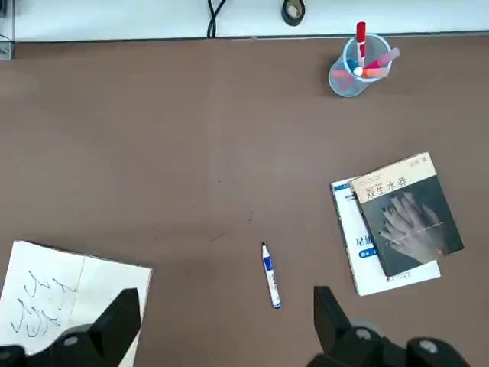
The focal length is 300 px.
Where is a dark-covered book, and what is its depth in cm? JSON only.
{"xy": [401, 199], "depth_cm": 58.7}
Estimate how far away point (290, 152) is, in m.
0.62
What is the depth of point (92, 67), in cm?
62.4
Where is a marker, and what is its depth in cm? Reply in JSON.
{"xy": [265, 255], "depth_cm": 60.2}
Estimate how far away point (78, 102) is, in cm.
62.1
